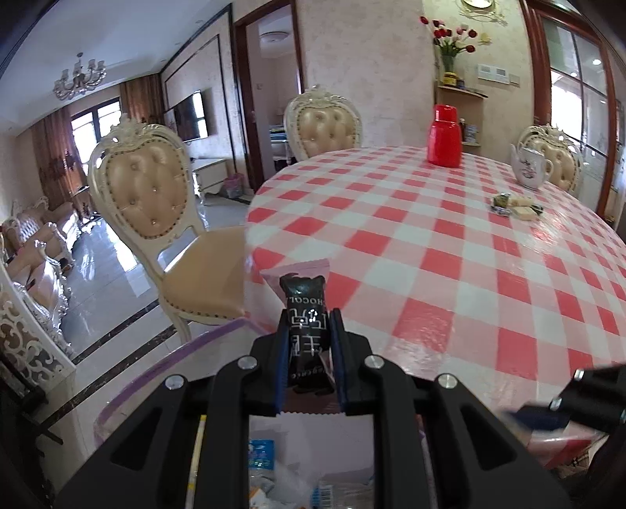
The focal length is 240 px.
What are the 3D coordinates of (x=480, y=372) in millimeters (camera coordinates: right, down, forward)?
(151, 103, 159)

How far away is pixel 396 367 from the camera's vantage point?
75 millimetres

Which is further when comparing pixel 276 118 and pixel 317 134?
pixel 276 118

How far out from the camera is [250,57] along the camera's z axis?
1946 millimetres

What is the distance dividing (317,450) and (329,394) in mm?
200

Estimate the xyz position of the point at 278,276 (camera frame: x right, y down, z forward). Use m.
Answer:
(-0.018, 0.010, 0.127)

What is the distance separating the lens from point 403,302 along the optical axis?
0.803 feet

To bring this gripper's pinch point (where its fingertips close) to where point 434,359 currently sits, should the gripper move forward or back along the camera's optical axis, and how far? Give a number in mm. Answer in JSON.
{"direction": "forward", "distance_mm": 51}

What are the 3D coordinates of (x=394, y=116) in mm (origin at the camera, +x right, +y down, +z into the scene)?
(547, -940, 1338)

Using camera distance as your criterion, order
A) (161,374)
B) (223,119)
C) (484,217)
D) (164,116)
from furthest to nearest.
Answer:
(164,116), (223,119), (484,217), (161,374)

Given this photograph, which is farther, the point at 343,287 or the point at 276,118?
the point at 276,118

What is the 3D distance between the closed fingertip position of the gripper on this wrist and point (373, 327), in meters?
0.113

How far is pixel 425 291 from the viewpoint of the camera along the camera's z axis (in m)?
0.253

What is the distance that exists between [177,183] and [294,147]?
686 millimetres

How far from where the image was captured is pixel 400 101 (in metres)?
1.250

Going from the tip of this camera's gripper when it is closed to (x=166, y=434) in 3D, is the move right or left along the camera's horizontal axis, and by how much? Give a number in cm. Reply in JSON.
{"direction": "left", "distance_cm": 3.9}

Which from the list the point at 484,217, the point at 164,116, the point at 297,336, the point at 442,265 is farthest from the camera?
the point at 164,116

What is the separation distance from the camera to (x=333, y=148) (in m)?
1.350

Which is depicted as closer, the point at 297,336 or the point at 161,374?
the point at 297,336

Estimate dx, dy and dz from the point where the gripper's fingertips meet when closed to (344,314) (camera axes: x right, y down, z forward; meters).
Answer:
(0.033, 0.023, 0.108)

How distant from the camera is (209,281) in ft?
2.549

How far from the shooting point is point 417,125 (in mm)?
1284

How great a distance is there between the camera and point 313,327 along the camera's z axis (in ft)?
0.348

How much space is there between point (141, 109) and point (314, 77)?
4163mm

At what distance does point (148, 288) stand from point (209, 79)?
2.671m

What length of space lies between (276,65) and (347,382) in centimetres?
350.2

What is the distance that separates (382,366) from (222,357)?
9.31 inches
